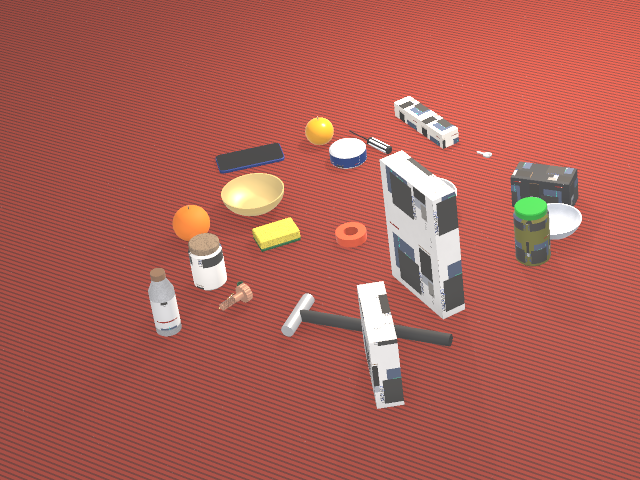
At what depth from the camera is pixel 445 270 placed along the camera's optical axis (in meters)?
3.38

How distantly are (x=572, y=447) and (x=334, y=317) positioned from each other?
59.1cm

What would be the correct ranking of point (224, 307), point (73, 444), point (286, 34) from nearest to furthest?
1. point (73, 444)
2. point (224, 307)
3. point (286, 34)

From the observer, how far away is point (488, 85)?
4.16 m

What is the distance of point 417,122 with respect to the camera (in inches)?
157.67

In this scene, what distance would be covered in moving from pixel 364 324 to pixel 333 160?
79.3cm

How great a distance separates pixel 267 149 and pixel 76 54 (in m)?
0.78

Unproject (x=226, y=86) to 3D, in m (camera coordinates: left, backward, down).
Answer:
(0.233, -4.297, -0.383)

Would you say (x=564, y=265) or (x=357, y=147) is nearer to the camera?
(x=564, y=265)

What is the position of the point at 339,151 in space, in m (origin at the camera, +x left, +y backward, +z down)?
(-0.044, -3.925, -0.202)

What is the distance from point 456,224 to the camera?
333.2 cm

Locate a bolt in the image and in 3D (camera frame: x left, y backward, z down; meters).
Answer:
[239, 295], at (0.165, -3.537, 0.114)

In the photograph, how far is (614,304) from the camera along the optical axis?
3.41m

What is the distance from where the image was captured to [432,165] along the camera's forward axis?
3898 mm

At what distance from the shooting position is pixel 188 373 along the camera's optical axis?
338.8 cm

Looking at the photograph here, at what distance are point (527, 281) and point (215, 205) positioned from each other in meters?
0.77

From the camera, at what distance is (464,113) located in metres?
4.06

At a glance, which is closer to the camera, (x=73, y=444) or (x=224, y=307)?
(x=73, y=444)

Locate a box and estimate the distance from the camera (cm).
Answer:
(423,233), 336.1 cm
